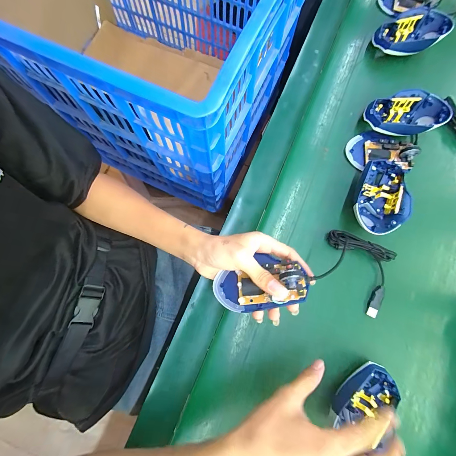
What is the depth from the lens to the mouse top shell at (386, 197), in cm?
35.4
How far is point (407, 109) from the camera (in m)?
0.358
